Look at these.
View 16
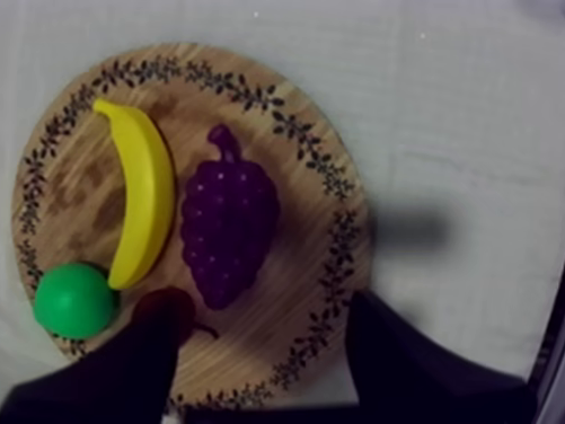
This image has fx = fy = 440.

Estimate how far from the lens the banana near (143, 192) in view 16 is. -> 31.2 centimeters
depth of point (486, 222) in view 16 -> 31.3 centimeters
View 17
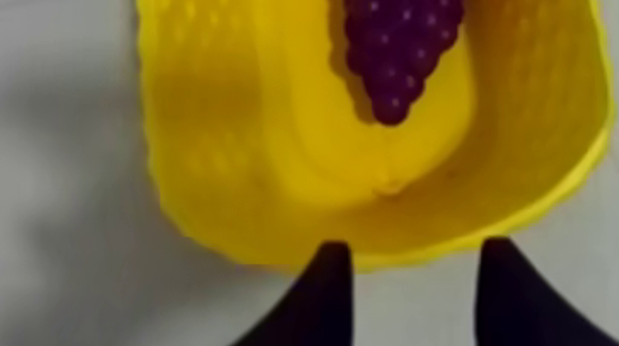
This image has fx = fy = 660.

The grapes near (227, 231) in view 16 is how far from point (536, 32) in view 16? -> 29.0 centimeters
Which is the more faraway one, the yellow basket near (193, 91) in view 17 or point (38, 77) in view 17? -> point (38, 77) in view 17
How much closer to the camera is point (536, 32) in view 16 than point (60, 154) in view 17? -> 11.4 centimeters
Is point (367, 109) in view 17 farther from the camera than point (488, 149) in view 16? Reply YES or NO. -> YES
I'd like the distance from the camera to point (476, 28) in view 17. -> 35.4 centimeters
